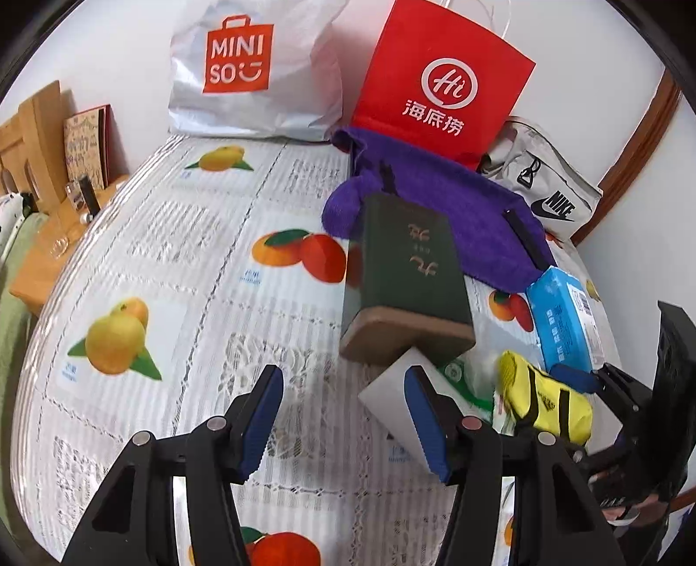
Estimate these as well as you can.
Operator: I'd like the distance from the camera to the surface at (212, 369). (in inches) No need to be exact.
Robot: 6 in
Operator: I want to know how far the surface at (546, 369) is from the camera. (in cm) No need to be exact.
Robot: 24 cm
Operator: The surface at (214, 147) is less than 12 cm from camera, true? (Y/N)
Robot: N
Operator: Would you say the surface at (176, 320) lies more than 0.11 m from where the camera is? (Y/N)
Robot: Y
